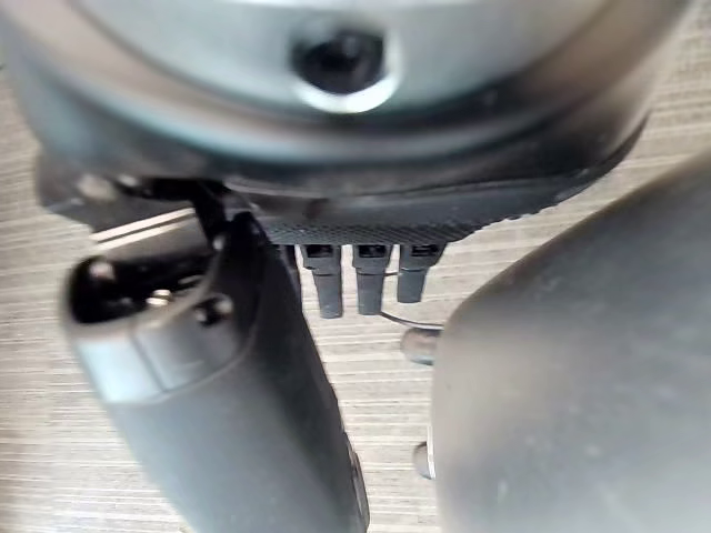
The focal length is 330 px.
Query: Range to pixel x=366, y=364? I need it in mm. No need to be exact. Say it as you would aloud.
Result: six hundred sixty millimetres
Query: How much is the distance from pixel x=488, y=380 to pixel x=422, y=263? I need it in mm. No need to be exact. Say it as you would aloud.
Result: fifty-five millimetres
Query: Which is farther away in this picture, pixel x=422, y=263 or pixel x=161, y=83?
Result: pixel x=422, y=263
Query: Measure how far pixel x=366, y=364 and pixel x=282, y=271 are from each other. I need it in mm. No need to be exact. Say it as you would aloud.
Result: six hundred sixteen millimetres
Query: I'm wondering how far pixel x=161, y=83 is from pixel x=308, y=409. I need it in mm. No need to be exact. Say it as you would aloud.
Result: sixty-one millimetres
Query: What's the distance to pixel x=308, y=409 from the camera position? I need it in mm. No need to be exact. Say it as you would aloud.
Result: seventy millimetres
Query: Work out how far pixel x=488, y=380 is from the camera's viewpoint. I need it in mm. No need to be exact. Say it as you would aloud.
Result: seventy-two millimetres
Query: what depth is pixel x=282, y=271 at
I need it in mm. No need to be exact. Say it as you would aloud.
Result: sixty-nine millimetres
